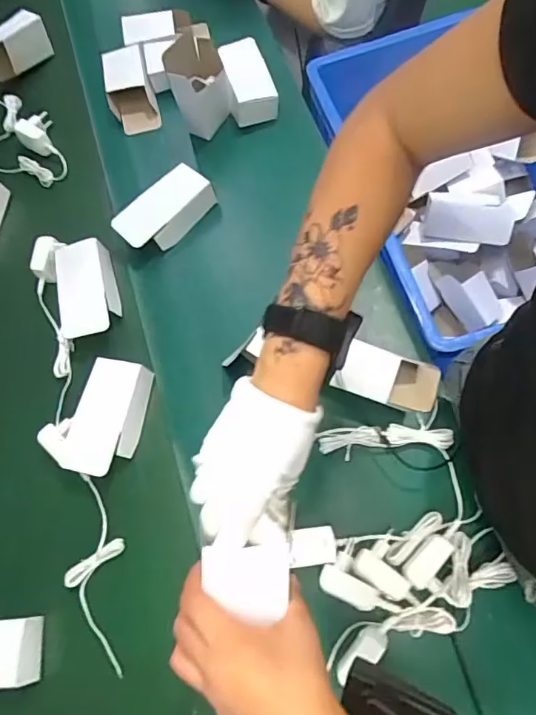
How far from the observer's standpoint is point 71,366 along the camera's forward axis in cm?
68.7

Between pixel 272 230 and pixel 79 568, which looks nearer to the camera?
pixel 79 568

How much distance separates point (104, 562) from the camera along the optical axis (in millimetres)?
584

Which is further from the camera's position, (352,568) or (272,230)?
(272,230)

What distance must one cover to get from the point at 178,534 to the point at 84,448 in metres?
0.155

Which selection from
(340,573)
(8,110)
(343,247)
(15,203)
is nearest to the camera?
(343,247)

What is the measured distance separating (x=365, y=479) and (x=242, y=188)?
50.8 cm

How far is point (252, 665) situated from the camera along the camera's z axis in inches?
12.25

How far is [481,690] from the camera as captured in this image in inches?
20.72

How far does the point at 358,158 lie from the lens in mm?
342

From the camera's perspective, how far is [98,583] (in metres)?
0.580

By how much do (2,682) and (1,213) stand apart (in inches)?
25.43

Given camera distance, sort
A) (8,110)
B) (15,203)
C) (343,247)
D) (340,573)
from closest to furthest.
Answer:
1. (343,247)
2. (340,573)
3. (15,203)
4. (8,110)

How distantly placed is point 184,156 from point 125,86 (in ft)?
0.511

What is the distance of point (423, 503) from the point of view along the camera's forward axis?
1.906 feet

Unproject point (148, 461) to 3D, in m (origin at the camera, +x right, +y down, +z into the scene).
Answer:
(-0.151, 0.131, 0.626)

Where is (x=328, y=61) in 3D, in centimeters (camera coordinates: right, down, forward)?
(9.6, -47.3, 79.1)

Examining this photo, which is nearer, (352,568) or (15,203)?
(352,568)

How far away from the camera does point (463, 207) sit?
0.873 metres

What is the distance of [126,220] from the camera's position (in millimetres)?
702

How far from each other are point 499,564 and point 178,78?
2.465 ft

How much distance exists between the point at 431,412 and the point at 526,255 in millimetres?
452

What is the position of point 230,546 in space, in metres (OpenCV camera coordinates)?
(-0.027, 0.138, 0.362)
